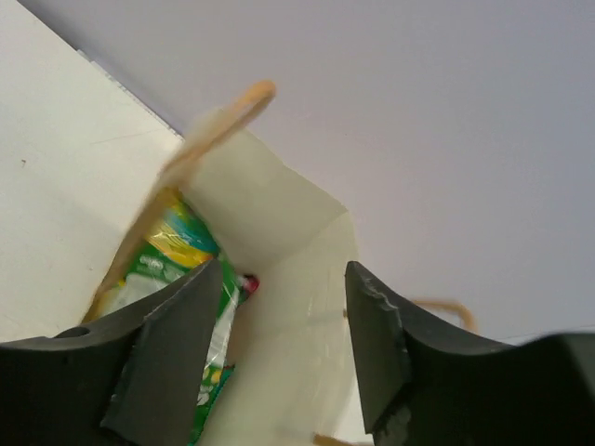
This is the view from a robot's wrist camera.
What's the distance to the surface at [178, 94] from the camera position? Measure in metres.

0.489

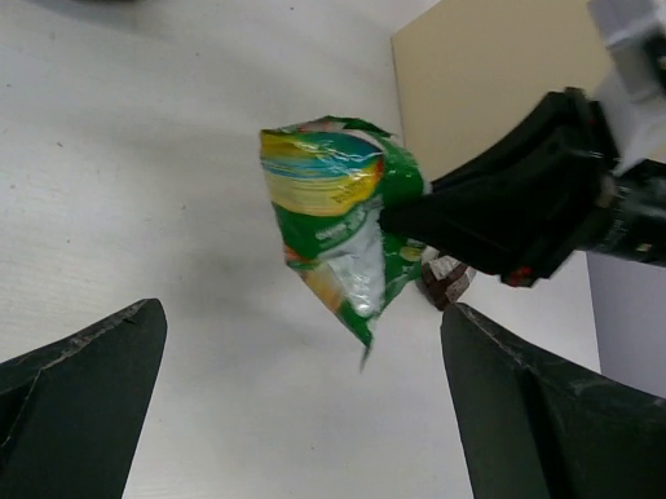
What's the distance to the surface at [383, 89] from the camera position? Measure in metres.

0.575

